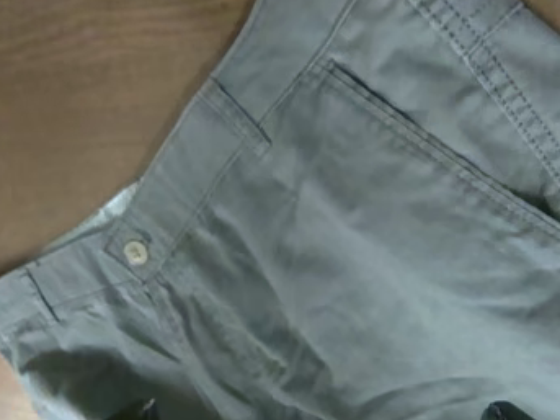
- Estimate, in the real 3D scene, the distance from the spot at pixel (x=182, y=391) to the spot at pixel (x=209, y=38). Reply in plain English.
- Around 22.3 cm.
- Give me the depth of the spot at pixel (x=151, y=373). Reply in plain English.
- Maybe 36.5 cm.
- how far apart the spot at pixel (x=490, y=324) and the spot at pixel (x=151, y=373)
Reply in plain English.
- Roughly 23.4 cm.
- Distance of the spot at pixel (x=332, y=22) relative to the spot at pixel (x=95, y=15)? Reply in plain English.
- They're about 14.5 cm apart.
